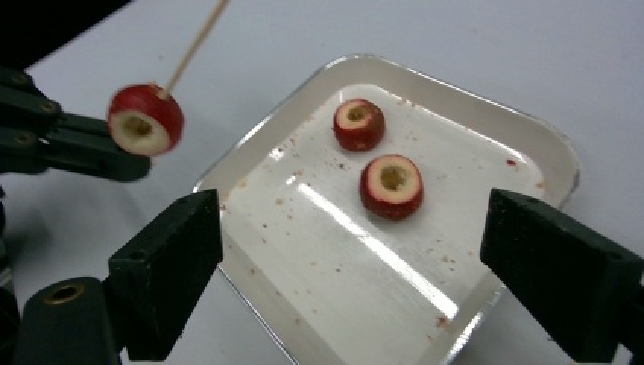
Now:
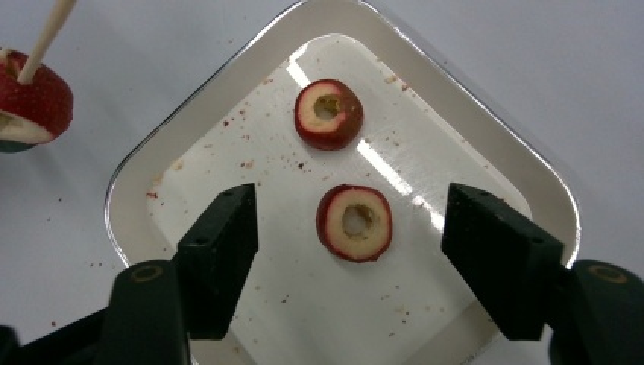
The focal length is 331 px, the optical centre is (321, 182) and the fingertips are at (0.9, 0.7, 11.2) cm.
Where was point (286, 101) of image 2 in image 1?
[326, 127]
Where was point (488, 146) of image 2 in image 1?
[486, 125]
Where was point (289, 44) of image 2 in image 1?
[324, 93]
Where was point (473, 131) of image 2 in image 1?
[471, 119]
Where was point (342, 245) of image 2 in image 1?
[383, 194]
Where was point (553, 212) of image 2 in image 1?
[552, 155]
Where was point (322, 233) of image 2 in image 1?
[365, 190]
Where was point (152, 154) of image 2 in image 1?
[224, 171]
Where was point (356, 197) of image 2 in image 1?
[388, 161]
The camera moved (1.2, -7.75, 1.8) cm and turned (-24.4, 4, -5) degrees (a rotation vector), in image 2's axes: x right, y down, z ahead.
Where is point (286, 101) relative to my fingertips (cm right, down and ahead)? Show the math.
In image 1: (326, 127)
Lens distortion: small
Corrected for the turn = (326, 127) rotated by (24.4, -4, 5) degrees = (314, -40)
Disparity in y = -40 - 101 = -141 px
Pixels from centre = -40 - 182 = -222 px
Depth = (focal length * move down - pixels from centre * move ahead) / disparity = (331 * (-7.75) - (-222) * 1.8) / (-141) = (-2565.25 - (-399.6)) / (-141) = -2165.65 / (-141) = 15.4 cm
Right of the camera = (x - centre x) * depth / focal length = (286 - 321) * 15.4 / 331 = -1.6 cm
Down from the camera = (y - centre y) * depth / focal length = (101 - 182) * 15.4 / 331 = -3.8 cm
Offset = (right, down, depth) - fingertips = (-1.6, -3.8, 15.4) - (0.9, 0.7, 11.2) = (-2.5, -4.5, 4.2) cm
If I closed now, would that point be between the fingertips? no
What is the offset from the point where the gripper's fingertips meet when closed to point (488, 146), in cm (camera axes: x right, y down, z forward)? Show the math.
In image 1: (486, 125)
Lens distortion: small
Corrected for the turn = (486, 125) rotated by (24.4, -4, 5) degrees = (495, -20)
Disparity in y = -20 - 146 = -166 px
Pixels from centre = -20 - 182 = -202 px
Depth = (focal length * move down - pixels from centre * move ahead) / disparity = (331 * (-7.75) - (-202) * 1.8) / (-166) = (-2565.25 - (-363.6)) / (-166) = -2201.65 / (-166) = 13.3 cm
Right of the camera = (x - centre x) * depth / focal length = (488 - 321) * 13.3 / 331 = 6.7 cm
Down from the camera = (y - centre y) * depth / focal length = (146 - 182) * 13.3 / 331 = -1.4 cm
Offset = (right, down, depth) - fingertips = (6.7, -1.4, 13.3) - (0.9, 0.7, 11.2) = (5.8, -2.1, 2.1) cm
If I closed now, would that point be between the fingertips? no
